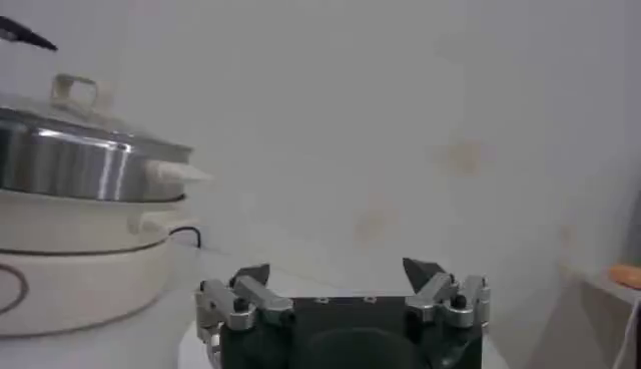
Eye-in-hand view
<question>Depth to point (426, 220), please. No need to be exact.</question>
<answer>About 25 in from the camera.</answer>
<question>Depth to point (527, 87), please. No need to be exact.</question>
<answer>About 24 in from the camera.</answer>
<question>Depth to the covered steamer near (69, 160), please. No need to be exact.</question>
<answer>About 12 in from the camera.</answer>
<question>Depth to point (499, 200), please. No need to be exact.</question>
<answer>About 24 in from the camera.</answer>
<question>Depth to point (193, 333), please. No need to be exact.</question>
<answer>About 14 in from the camera.</answer>
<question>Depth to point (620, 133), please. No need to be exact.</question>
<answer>About 23 in from the camera.</answer>
